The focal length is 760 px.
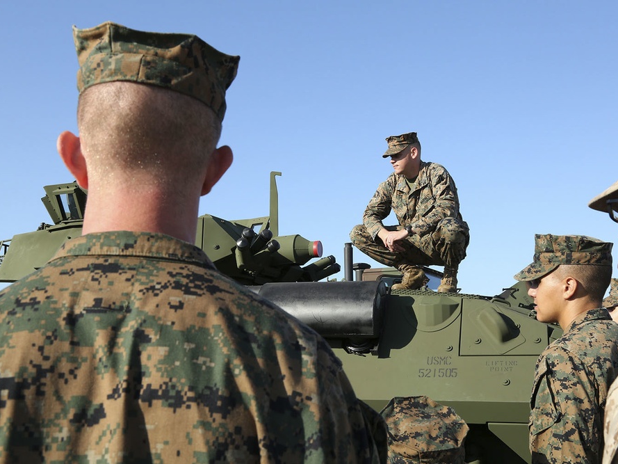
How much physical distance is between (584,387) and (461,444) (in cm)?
68

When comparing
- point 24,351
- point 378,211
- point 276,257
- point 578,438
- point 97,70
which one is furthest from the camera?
point 276,257

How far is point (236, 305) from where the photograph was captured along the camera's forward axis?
62.1 inches

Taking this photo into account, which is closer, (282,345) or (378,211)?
(282,345)

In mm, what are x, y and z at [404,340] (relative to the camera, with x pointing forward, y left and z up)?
(6206, -781, -890)

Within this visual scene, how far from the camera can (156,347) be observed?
4.86ft

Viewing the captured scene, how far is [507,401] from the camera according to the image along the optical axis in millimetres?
5608

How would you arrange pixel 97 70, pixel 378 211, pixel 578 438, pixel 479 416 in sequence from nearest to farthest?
pixel 97 70
pixel 578 438
pixel 479 416
pixel 378 211

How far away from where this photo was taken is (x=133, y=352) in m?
1.47

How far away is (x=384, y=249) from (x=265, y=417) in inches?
241

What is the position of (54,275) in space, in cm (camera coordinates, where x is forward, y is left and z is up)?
(159, 53, -9)

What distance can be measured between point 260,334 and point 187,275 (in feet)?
0.65

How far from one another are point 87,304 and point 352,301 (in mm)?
4562

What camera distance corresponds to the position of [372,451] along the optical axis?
5.55ft

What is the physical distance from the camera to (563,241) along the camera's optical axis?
4230 millimetres

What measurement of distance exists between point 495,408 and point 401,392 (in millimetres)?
755

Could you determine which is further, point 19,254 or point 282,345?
point 19,254

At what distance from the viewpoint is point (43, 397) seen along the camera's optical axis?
1447mm

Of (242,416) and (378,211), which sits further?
(378,211)

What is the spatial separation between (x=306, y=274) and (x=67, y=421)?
8682mm

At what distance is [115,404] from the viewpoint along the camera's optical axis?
1.44 metres

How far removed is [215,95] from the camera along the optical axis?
1.82m

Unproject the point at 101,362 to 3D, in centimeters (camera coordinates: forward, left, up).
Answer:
(147, 40, -25)
